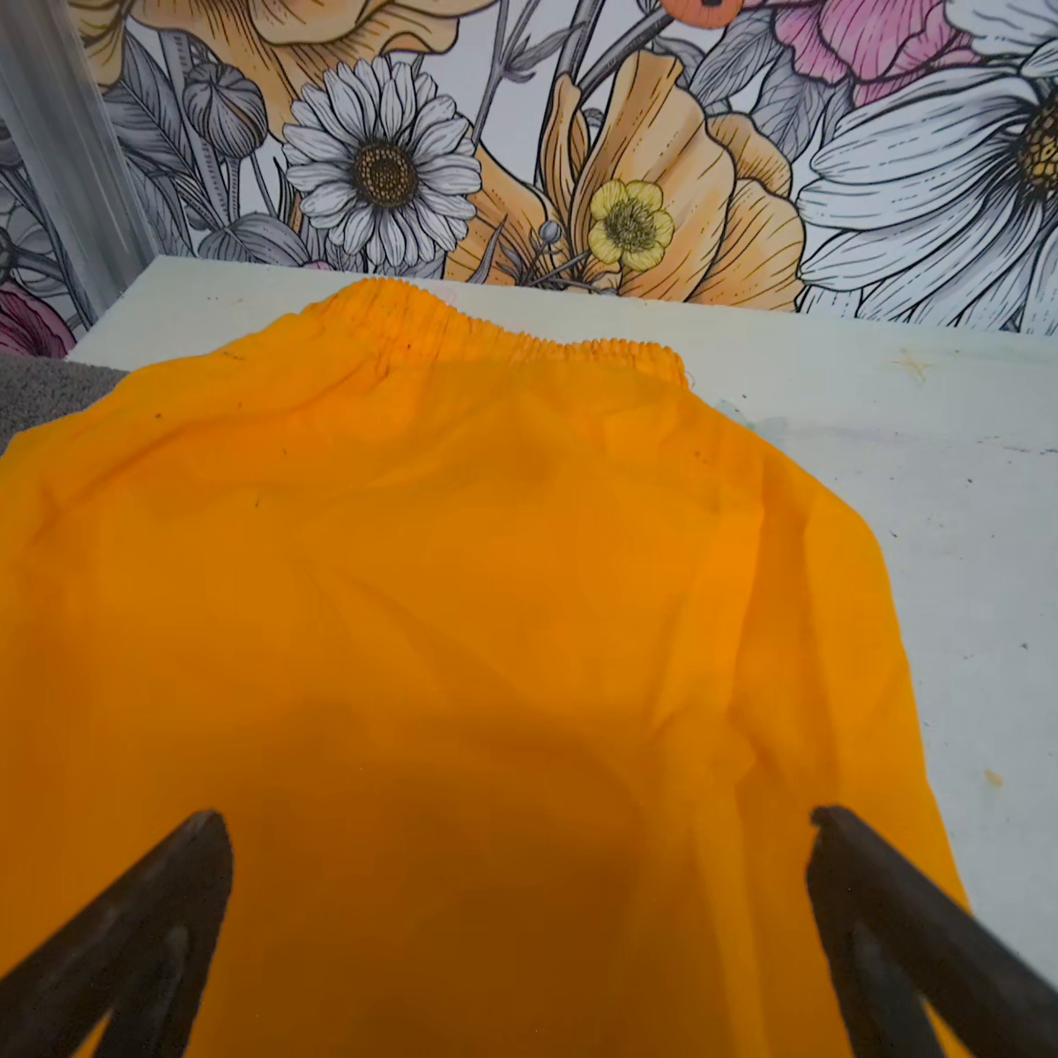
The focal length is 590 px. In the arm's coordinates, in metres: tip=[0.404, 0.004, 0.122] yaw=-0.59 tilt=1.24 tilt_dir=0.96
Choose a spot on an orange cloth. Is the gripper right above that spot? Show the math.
Orange cloth: at (399, 589)
Where the gripper would land: (507, 924)
Offset right in the picture ≈ -0.030 m
Offset up in the picture ≈ 0.066 m
Picture right, in the arm's axes = (cos(yaw), sin(yaw)) = (cos(-0.59), sin(-0.59)) = (0.831, -0.556)
Picture up, in the arm's axes = (-sin(yaw), cos(yaw)) = (0.556, 0.831)
Move = offset right × picture right + offset up × picture up = -0.030 × (0.831, -0.556) + 0.066 × (0.556, 0.831) = (0.012, 0.072) m
Goal = tip + move = (0.404, 0.004) + (0.012, 0.072) = (0.416, 0.076) m
Distance to move = √(0.012² + 0.072²) = 0.073 m
Lined up (within 0.02 m)? 0.073 ≥ 0.02, so no
